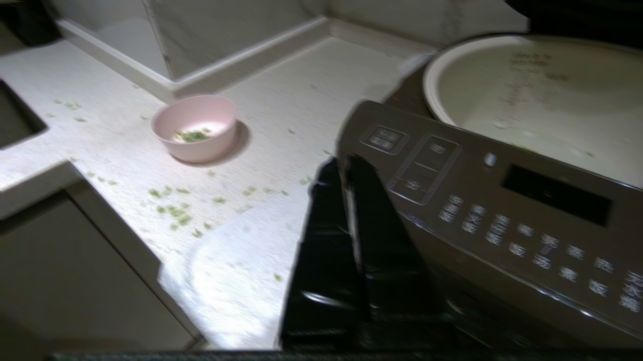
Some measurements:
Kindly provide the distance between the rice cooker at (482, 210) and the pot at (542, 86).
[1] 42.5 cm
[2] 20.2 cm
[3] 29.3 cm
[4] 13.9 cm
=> 3
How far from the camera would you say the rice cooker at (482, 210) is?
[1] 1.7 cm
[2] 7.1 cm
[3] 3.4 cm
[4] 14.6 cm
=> 4
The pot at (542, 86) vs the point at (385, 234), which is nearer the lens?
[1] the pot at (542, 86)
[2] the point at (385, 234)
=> 2
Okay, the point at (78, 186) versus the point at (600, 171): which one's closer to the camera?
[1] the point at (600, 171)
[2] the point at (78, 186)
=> 1
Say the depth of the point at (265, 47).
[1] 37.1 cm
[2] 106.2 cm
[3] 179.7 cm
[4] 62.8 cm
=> 4
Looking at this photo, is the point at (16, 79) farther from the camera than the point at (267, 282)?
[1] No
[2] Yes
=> 2
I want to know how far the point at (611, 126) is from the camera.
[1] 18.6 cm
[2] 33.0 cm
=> 2
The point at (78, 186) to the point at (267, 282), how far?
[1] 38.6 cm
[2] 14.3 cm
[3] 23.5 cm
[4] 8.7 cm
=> 1
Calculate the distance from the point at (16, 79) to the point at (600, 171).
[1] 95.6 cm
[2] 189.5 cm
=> 1
